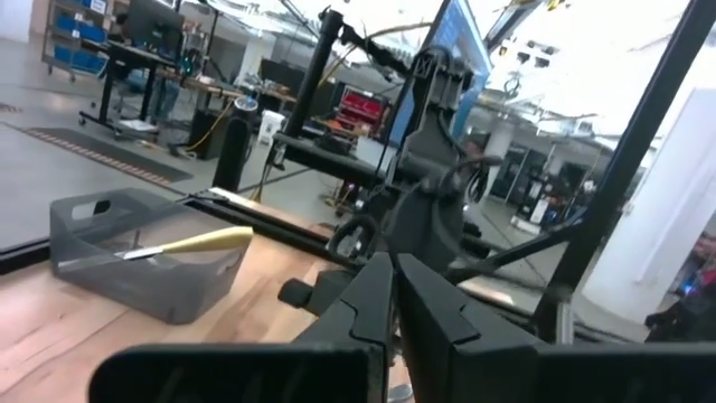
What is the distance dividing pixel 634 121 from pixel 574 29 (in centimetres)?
485.0

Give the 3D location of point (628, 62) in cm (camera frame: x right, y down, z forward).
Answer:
(326.8, -174.6, 438.7)

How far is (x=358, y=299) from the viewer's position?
7.4 centimetres

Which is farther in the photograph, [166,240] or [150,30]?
[150,30]

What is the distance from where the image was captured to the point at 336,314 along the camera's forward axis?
0.07 m

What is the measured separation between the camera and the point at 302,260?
66.2cm

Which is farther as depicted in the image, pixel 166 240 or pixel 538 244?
pixel 538 244

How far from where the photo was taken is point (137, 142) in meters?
4.10

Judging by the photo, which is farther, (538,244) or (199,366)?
(538,244)

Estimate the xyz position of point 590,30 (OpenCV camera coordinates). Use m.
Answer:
(2.791, -2.121, 4.372)

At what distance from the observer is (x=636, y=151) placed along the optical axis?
23.82 inches

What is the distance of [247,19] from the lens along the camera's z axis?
190.02 inches

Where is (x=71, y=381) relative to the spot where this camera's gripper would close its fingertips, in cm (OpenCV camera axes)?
(-24.8, 12.5, 18.4)

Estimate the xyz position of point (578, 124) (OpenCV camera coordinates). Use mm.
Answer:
(2898, -1065, 4787)

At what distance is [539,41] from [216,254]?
5432 millimetres

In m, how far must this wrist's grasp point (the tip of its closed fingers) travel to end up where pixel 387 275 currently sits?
0.02

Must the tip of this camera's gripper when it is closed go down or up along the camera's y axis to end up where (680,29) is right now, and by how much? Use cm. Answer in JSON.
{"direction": "up", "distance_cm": 30.0}

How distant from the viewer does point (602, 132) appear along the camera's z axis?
4.68 metres

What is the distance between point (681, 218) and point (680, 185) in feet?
1.05

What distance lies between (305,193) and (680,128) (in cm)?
385.0

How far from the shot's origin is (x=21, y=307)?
1.135ft

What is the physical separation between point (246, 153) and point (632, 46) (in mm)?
4769

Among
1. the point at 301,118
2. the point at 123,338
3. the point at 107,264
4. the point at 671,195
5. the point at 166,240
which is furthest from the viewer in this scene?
the point at 671,195

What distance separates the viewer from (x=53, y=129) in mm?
3538

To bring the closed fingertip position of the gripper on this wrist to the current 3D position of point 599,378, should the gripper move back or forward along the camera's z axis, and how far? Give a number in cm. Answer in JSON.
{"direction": "back", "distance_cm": 7.4}

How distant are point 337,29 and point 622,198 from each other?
2.824 feet

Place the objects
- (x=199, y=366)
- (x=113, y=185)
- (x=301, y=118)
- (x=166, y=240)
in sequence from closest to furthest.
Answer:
(x=199, y=366)
(x=166, y=240)
(x=301, y=118)
(x=113, y=185)
